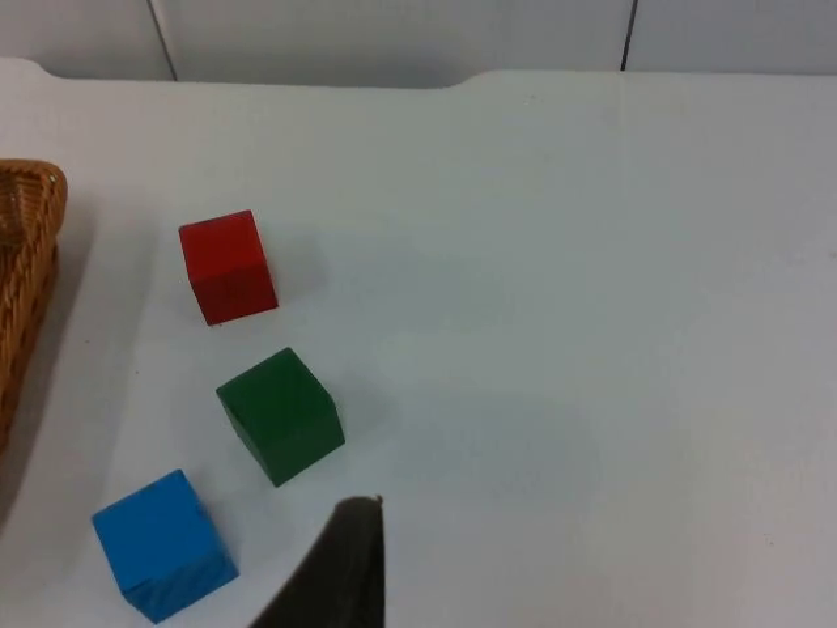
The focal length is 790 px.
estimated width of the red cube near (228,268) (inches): 2
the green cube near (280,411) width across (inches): 2
